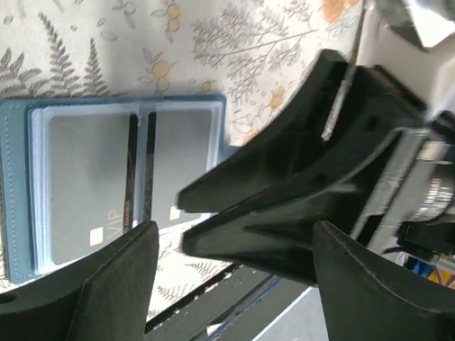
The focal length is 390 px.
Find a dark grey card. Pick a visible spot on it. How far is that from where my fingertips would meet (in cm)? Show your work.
Where the fingertips would meet: pixel (236, 223), depth ≈ 14.9 cm
Dark grey card: pixel (87, 148), depth ≈ 21.8 cm
Forward = object depth − fingertip depth = 21.8 − 14.9 = 6.9 cm
Right of the fingertips ≈ -8.5 cm
Down from the fingertips ≈ -3.4 cm
Straight-line distance = √(forward² + right² + down²) = √(6.9² + (-8.5)² + (-3.4)²) = 11.5 cm
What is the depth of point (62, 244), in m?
0.222
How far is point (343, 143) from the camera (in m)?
0.168
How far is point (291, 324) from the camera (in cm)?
52.9
